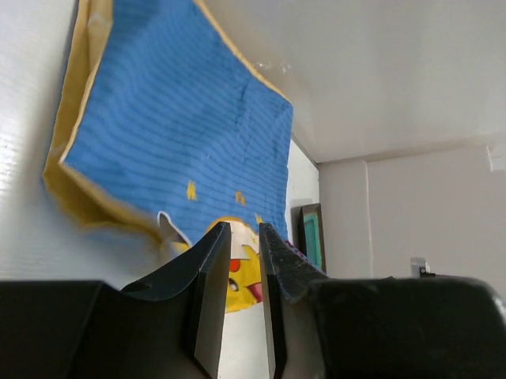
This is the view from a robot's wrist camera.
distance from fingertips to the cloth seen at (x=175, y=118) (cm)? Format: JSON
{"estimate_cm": 21.6}

